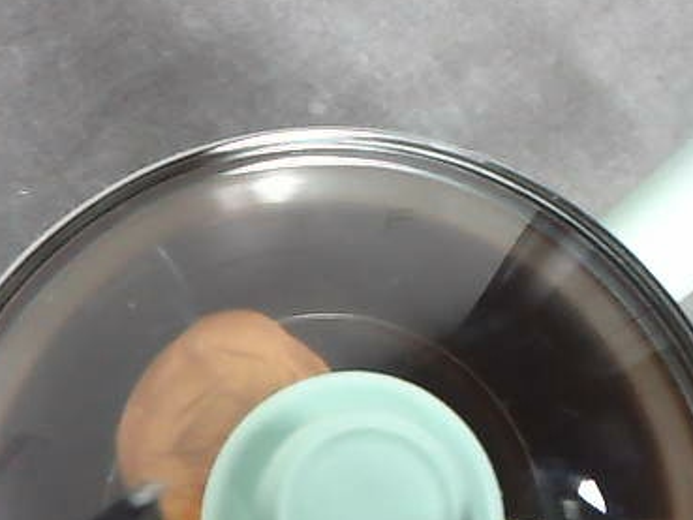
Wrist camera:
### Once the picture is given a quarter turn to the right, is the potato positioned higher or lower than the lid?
Higher

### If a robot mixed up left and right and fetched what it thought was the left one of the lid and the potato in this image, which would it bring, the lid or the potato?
The lid

